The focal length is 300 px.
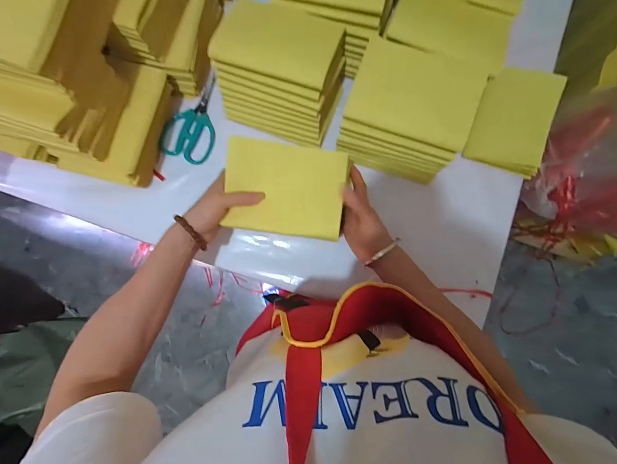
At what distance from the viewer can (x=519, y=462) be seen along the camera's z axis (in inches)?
6.86

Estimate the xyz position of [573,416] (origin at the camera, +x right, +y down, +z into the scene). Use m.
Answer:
(1.145, 0.794, 1.304)

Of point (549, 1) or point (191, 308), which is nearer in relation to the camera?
point (549, 1)

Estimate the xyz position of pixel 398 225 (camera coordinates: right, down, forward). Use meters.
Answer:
(0.170, -0.012, 0.571)

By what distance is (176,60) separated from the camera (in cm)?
44.8

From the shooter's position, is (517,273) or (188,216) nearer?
(188,216)

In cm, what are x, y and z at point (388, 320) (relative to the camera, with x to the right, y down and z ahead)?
(9.7, 10.7, 36.6)

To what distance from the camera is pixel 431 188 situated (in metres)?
0.502

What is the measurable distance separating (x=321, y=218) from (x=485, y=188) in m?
0.285

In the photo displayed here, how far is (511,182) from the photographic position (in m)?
0.479

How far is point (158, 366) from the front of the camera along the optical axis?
131.1cm

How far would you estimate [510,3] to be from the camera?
17.33 inches

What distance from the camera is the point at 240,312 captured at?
1.352 metres

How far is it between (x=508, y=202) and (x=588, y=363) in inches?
57.02

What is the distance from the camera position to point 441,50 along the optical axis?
40.4cm

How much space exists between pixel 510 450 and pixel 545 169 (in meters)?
0.517

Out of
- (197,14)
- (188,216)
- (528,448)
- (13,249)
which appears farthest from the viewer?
(13,249)

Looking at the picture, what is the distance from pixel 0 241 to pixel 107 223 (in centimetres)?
137.3

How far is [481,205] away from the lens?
0.499 m

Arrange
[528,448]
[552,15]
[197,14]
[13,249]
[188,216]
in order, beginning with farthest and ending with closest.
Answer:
1. [13,249]
2. [552,15]
3. [197,14]
4. [188,216]
5. [528,448]

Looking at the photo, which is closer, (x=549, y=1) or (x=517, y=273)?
(x=549, y=1)

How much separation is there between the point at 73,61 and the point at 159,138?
0.510ft

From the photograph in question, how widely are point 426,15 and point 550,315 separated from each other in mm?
1476
